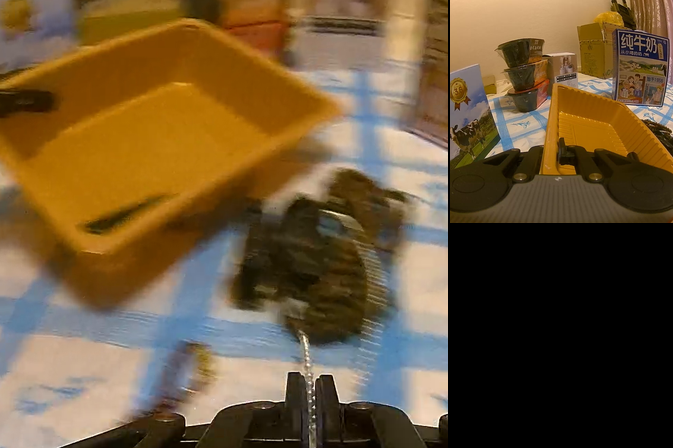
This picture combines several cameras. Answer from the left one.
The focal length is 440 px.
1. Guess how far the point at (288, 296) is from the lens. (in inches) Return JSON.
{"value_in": 9.6}
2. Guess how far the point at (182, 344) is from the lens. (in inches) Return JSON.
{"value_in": 9.2}
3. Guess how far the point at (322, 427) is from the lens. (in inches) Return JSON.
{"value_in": 3.6}
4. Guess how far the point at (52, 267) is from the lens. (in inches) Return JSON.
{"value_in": 11.9}
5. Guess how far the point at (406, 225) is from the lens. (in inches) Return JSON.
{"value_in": 12.0}
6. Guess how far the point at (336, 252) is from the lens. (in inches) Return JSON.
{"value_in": 9.8}
